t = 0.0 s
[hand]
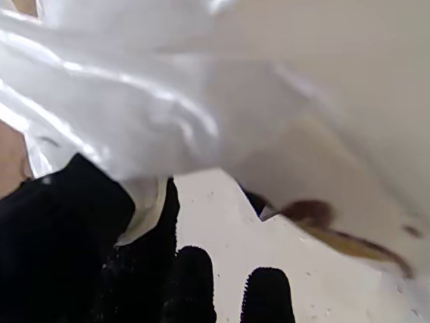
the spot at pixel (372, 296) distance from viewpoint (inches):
22.2
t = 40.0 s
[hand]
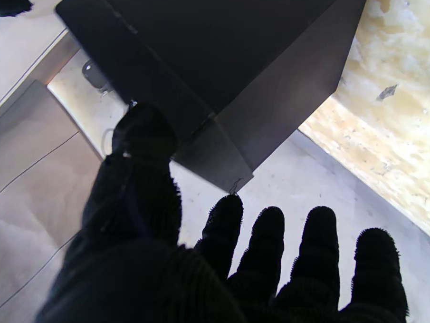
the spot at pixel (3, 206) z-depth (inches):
23.4
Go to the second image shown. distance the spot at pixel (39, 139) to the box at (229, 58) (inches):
27.0
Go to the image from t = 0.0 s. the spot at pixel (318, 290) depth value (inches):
22.2
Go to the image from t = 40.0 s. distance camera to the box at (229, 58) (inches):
5.5
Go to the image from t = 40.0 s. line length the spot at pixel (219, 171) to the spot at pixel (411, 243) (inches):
16.2
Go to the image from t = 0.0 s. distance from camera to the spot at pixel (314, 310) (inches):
21.9
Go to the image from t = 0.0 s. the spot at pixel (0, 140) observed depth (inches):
24.7
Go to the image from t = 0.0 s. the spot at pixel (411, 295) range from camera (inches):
22.3
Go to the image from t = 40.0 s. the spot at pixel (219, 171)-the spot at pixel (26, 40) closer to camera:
spot at pixel (219, 171)
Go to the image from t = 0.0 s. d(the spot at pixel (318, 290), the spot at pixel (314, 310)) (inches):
1.0
